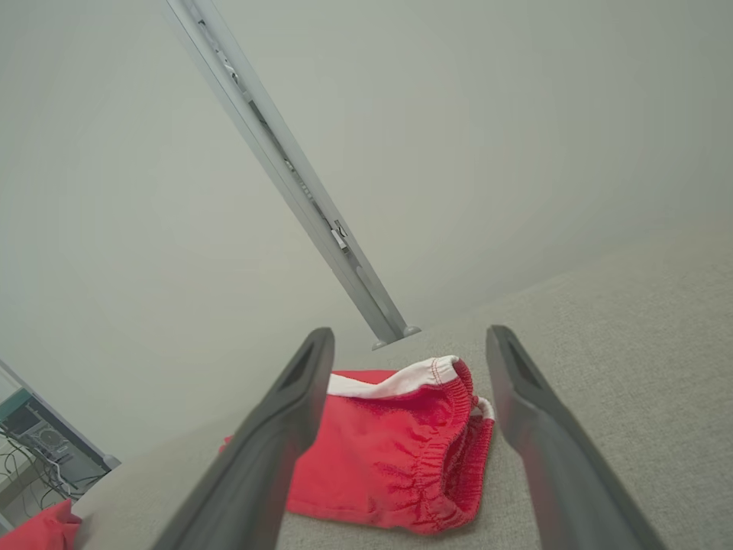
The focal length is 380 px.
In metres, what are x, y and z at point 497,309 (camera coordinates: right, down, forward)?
(0.130, 0.035, 0.367)

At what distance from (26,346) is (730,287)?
1.282 meters

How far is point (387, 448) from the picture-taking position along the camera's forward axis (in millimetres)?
237

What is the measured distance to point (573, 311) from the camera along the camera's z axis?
11.62 inches

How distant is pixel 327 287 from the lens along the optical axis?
2.438 feet

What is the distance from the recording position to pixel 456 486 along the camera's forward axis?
20.6 centimetres

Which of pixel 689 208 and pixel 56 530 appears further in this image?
pixel 689 208

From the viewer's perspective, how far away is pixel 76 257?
0.812 m

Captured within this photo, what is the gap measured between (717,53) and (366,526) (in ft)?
2.290

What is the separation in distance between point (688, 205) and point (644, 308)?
0.445 metres

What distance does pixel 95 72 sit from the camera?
25.37 inches

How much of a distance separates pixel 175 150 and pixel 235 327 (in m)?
0.360

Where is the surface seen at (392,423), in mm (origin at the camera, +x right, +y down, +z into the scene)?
(18, 101, 256)

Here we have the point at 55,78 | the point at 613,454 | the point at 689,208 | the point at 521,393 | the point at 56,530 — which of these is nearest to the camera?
the point at 521,393

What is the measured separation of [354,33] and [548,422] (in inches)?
24.04

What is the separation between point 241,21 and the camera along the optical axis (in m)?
0.573

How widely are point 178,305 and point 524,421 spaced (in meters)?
0.856

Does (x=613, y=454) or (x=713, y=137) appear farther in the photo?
(x=713, y=137)

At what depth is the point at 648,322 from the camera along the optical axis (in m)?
0.240

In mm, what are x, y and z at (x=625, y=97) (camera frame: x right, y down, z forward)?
(372, -256, 503)

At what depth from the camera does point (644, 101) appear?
0.499 metres

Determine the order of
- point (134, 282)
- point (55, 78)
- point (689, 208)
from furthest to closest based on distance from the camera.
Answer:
point (134, 282)
point (55, 78)
point (689, 208)
